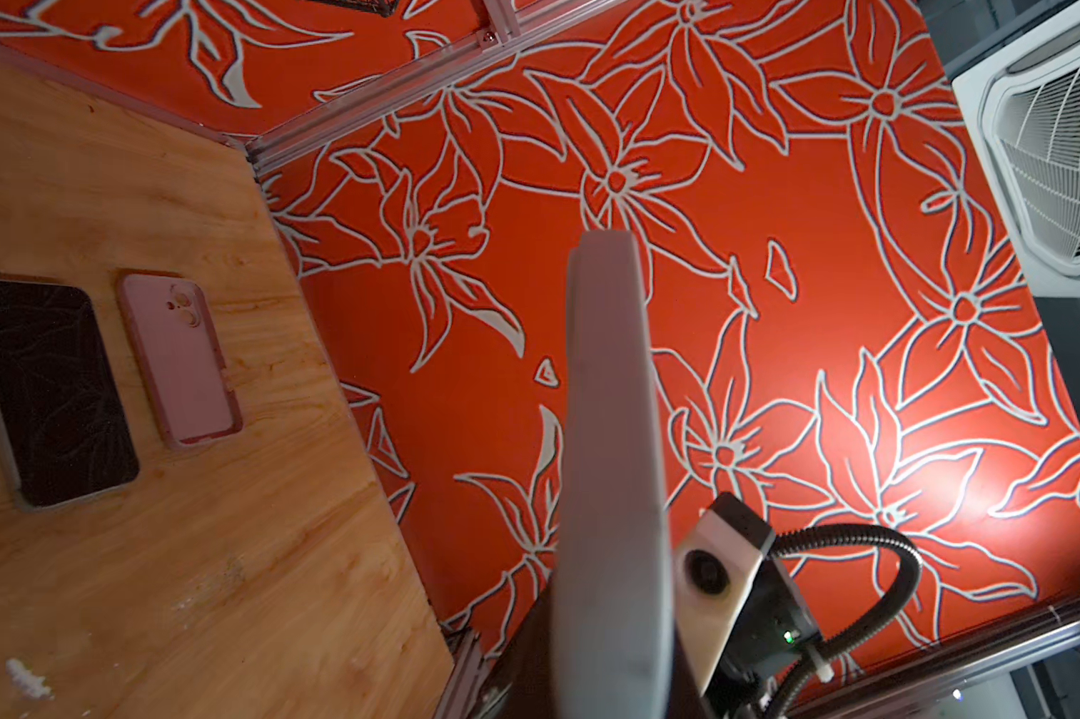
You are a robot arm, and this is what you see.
[request] Can I get the width of the pink case at (165, 310)? Use a full sentence.
[reply] The physical width of the pink case at (165, 310) comes out to 7.1 cm.
[request] How long is the pink case at (165, 310) in reality? Use a full sentence.
[reply] In real life, the pink case at (165, 310) is about 14.9 cm long.
[request] What's the depth to the pink case at (165, 310)? Use a full sentence.
[reply] Looking through the camera, the pink case at (165, 310) is about 43.5 cm away.
